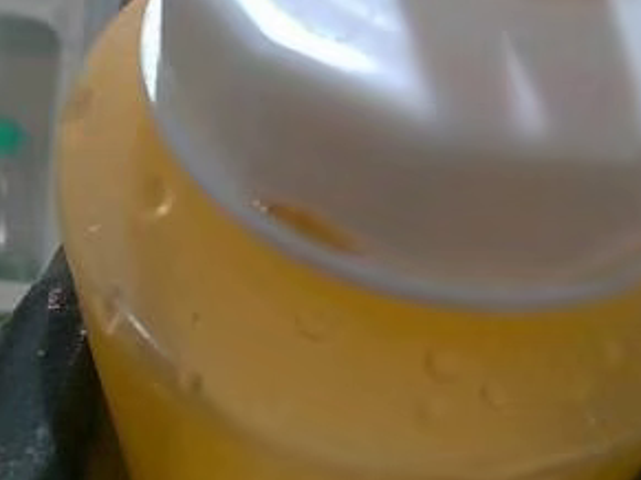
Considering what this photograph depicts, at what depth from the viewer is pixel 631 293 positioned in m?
0.06

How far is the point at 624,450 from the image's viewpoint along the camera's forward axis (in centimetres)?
6.1

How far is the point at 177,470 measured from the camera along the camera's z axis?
0.06 meters

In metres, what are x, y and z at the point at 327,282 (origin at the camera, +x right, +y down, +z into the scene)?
(0.000, 0.003, 0.058)

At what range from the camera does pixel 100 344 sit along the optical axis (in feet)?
0.20

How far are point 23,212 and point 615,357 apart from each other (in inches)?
25.47

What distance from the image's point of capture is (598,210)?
0.06 metres

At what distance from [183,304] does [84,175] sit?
1.3 cm

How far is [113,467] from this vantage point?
0.07 meters

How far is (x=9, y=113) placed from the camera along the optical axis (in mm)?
620

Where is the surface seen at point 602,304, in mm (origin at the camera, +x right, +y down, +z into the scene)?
(19, 4, 61)

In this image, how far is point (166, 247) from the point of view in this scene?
5.9 centimetres
